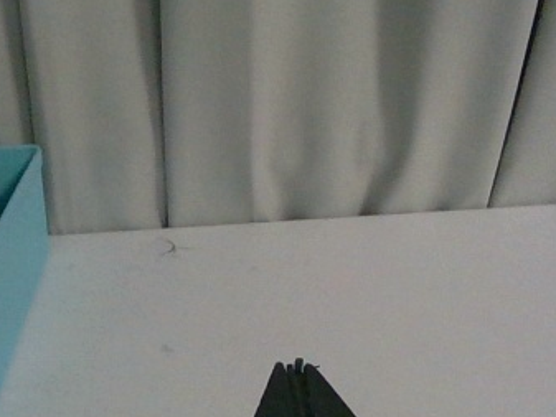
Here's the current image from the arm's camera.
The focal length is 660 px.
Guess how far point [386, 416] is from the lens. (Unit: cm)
43.7 centimetres
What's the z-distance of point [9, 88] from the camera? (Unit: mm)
530 millimetres
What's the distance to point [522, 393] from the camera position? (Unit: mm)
459 millimetres
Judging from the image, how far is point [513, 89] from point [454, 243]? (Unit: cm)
14.5 centimetres
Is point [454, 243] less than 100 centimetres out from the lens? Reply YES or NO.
YES
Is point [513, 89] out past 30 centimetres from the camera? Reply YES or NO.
YES
